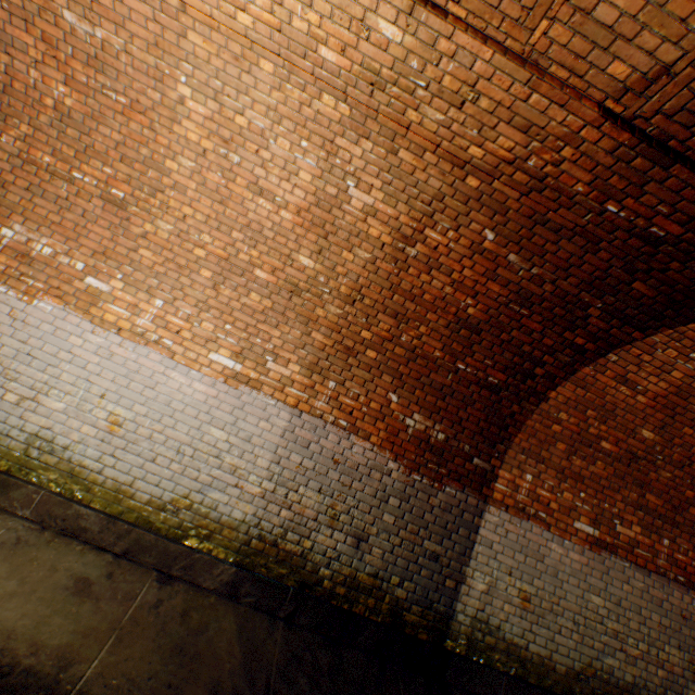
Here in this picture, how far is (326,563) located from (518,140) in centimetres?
438

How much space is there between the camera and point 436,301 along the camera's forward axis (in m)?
4.21

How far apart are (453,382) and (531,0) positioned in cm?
346

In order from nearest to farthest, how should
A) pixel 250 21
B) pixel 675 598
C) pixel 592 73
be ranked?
pixel 592 73
pixel 250 21
pixel 675 598

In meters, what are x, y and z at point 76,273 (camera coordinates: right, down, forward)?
(-3.00, -0.82, 3.85)

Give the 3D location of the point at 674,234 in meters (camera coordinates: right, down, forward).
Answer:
(2.83, -0.98, 3.00)

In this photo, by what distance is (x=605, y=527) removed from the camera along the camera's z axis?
4.55 metres

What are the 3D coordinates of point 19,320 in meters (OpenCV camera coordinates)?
(-3.42, -0.28, 3.62)

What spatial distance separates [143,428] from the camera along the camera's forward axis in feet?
11.9

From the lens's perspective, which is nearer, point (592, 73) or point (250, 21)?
point (592, 73)

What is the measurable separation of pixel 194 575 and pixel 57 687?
4.26ft

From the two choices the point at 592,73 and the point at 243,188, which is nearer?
the point at 592,73

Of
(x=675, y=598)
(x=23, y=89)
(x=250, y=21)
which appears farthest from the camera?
(x=675, y=598)

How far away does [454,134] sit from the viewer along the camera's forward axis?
298 cm

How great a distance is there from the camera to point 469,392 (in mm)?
4449

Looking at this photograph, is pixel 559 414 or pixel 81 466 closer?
pixel 81 466

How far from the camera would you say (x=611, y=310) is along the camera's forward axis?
3.94m

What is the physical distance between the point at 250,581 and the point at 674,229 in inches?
197

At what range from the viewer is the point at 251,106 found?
3453mm

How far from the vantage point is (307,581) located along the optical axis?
11.8 feet

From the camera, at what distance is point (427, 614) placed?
12.5ft

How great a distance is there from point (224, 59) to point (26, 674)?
15.8ft

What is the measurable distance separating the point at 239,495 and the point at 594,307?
4.46 m
